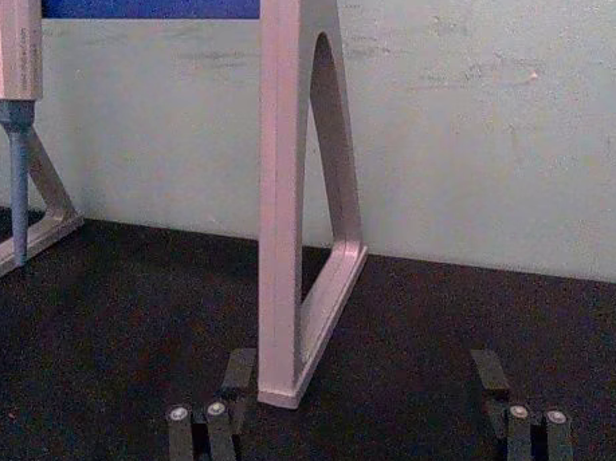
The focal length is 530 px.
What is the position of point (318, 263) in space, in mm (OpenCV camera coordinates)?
(9, 26, 429)

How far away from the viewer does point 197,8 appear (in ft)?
0.888

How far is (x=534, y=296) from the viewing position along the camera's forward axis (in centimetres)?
37.5

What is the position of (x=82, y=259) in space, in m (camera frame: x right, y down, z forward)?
(-0.195, 0.024, 0.470)

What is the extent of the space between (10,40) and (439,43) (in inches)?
10.41

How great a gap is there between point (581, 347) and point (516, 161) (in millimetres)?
138

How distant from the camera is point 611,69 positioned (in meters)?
0.331

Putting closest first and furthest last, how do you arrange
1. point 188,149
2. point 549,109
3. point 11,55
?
point 11,55, point 549,109, point 188,149

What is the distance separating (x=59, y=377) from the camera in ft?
1.121

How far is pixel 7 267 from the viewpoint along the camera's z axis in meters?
0.456

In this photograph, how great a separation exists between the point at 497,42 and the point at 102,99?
33.8 centimetres

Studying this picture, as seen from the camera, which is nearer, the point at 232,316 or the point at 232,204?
the point at 232,316

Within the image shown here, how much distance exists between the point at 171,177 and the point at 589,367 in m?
0.370

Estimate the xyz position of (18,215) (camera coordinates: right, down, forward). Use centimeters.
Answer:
(-16.9, -0.9, 31.7)

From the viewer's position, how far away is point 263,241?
28.3 cm

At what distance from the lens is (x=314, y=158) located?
409 millimetres

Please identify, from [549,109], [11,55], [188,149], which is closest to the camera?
[11,55]

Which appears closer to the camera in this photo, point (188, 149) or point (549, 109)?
point (549, 109)

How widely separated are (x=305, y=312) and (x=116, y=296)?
0.154 metres

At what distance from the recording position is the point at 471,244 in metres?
0.420

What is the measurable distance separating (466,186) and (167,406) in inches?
10.18

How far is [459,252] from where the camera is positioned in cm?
42.5

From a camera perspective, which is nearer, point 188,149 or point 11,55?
point 11,55
